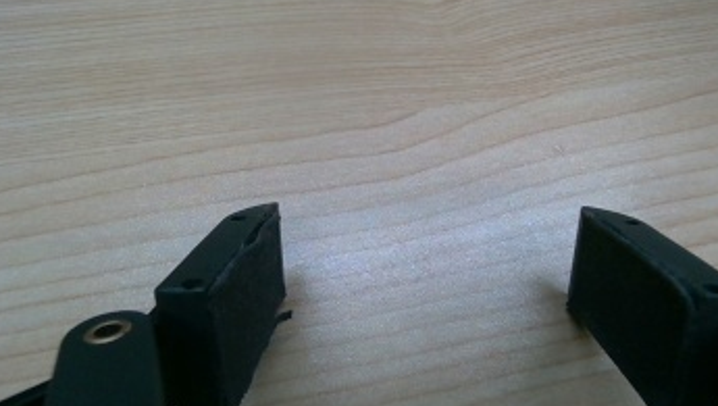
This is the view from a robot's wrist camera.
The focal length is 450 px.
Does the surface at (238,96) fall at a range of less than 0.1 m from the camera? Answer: no
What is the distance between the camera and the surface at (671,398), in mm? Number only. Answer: 66
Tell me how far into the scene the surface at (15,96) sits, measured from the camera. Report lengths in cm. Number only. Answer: 14.7
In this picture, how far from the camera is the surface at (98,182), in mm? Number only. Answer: 131
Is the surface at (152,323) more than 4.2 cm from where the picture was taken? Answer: yes
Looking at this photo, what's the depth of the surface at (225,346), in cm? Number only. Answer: 7.0
